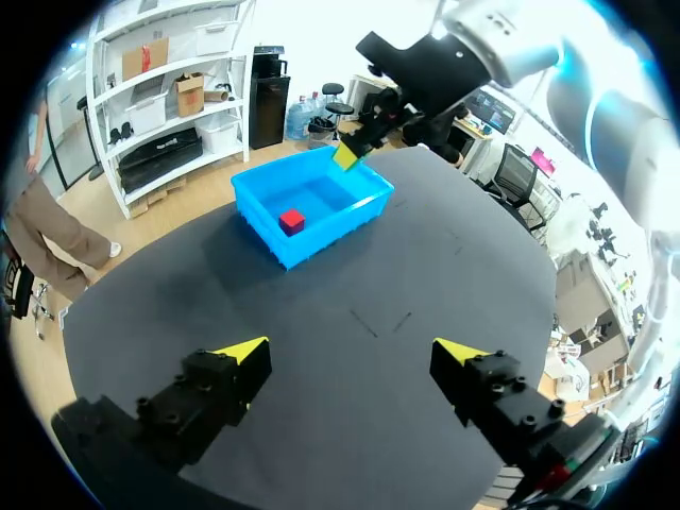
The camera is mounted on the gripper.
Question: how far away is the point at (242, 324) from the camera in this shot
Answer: Roughly 25.0 centimetres from the viewpoint.

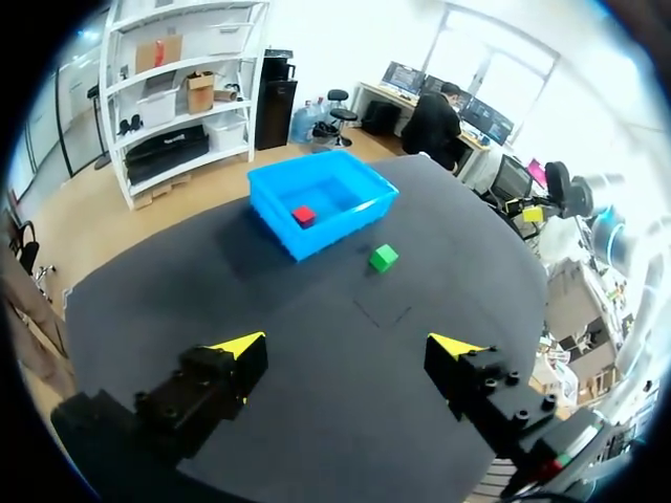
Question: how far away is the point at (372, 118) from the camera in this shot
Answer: Roughly 245.4 centimetres from the viewpoint.

